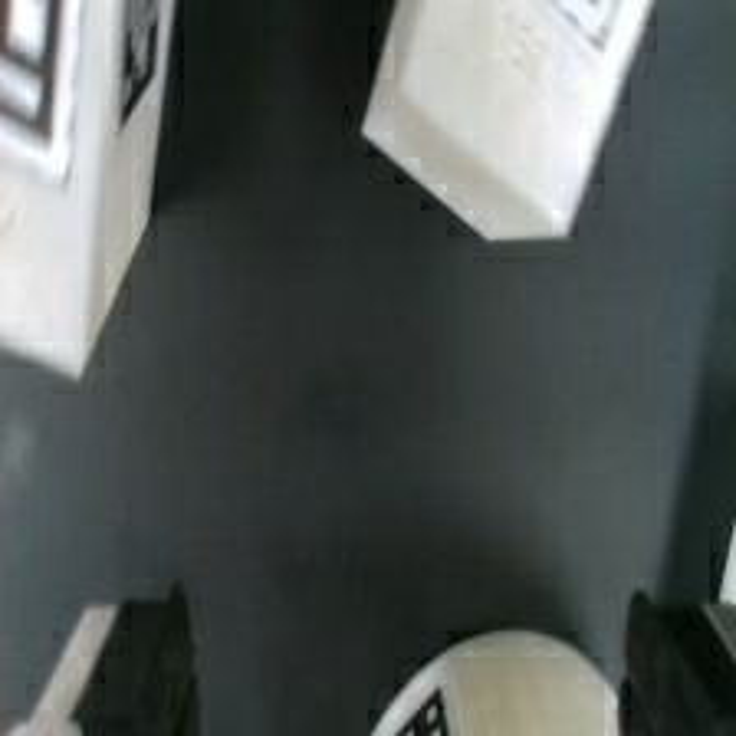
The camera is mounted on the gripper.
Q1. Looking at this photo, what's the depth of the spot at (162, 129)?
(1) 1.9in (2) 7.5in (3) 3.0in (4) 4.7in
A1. 4

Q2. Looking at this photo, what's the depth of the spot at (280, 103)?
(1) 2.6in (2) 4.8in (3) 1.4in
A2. 2

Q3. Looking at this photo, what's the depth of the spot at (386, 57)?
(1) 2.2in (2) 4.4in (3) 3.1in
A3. 2

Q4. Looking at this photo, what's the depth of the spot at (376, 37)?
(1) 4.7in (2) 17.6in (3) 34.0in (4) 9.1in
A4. 1

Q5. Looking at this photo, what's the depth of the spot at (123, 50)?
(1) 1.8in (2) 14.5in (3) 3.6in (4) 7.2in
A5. 3

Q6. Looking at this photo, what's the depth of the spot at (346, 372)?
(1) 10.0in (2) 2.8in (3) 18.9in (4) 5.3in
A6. 4

